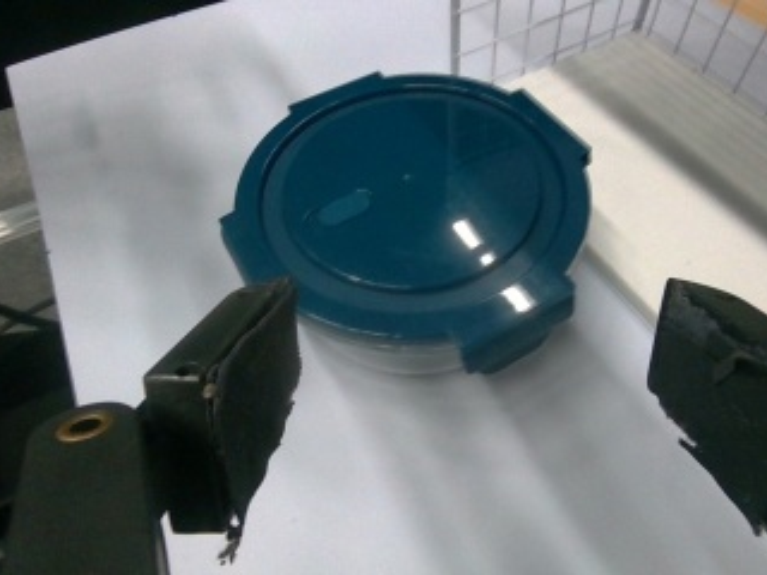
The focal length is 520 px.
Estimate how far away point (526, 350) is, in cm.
20.4
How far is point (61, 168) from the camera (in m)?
0.33
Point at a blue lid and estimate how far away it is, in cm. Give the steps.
Pixel: (411, 204)
Endpoints: (245, 165), (577, 252)
Size in pixels = √((577 − 245)² + (252 − 165)²) = 343 px
Actual size ≈ 14.3 cm
Distance from the camera = focal length × actual size ÷ size in pixels = 520 × 14.3 ÷ 343 = 21.7 cm
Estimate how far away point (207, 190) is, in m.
0.31
